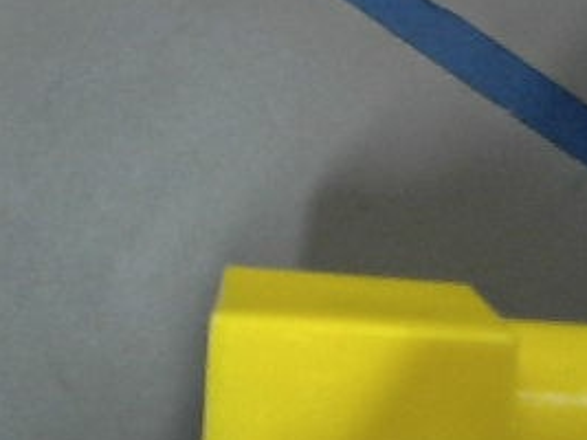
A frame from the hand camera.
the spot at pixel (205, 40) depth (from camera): 0.214 m
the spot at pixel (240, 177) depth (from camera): 0.217 m
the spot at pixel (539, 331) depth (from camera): 0.139 m
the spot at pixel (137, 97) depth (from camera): 0.216 m
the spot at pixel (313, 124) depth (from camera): 0.215 m
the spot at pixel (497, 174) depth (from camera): 0.215 m
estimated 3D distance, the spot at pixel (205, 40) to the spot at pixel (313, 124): 0.029 m
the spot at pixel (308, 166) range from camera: 0.216 m
